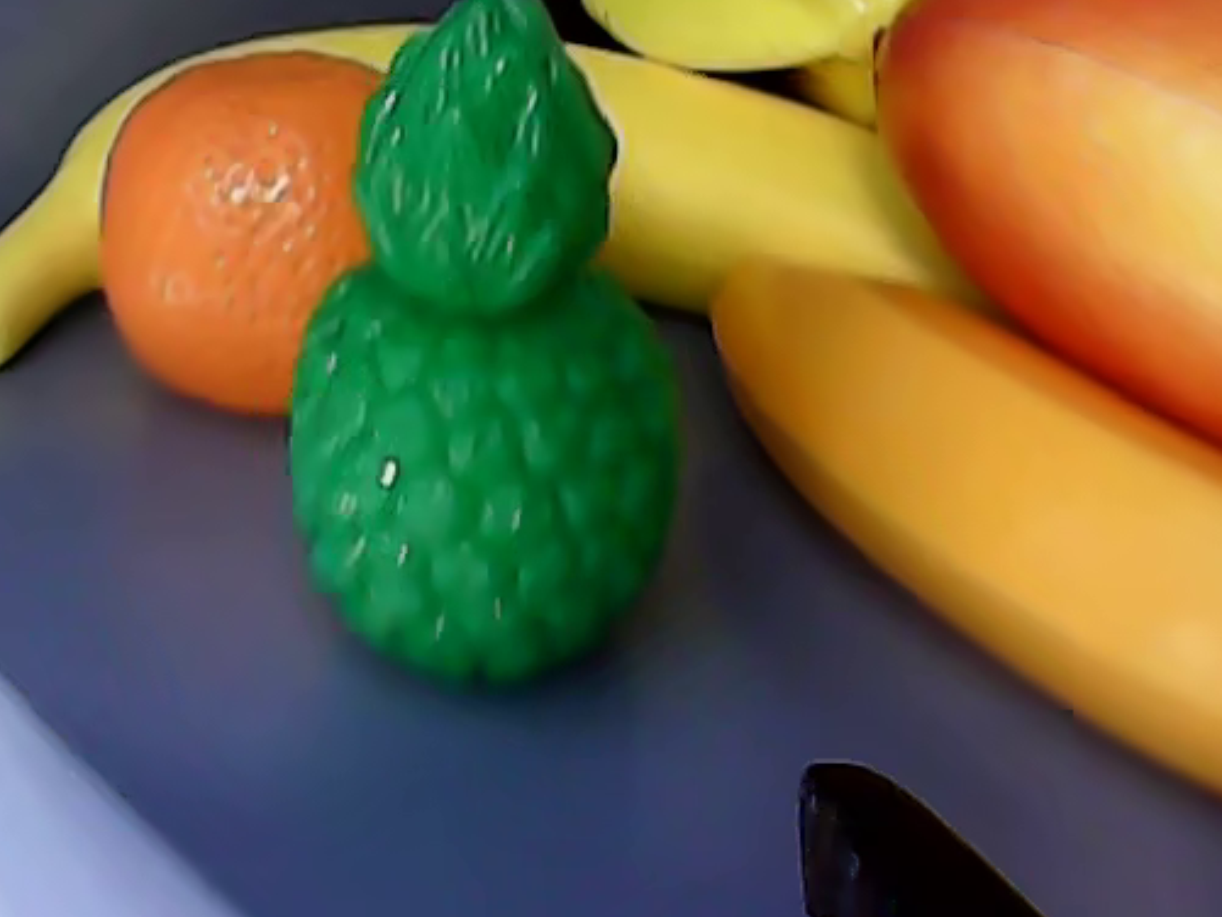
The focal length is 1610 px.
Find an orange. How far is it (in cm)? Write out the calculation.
Location: (228, 203)
Endpoints: (222, 406), (247, 56)
Size in the image = √((247 - 222)² + (406 - 56)²) = 351 px
True size ≈ 4.5 cm
Distance = focal length · true size / size in the image = 1610 · 4.5 / 351 = 20.6 cm
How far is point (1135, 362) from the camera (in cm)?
16.0
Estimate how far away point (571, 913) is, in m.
0.14
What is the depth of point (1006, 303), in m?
0.18
